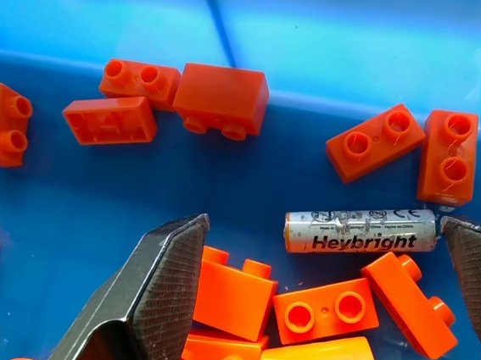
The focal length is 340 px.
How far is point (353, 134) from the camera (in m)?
0.123
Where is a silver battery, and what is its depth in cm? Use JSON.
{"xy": [361, 230], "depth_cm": 11.6}
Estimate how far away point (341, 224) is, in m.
0.117
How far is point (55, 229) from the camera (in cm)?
14.1
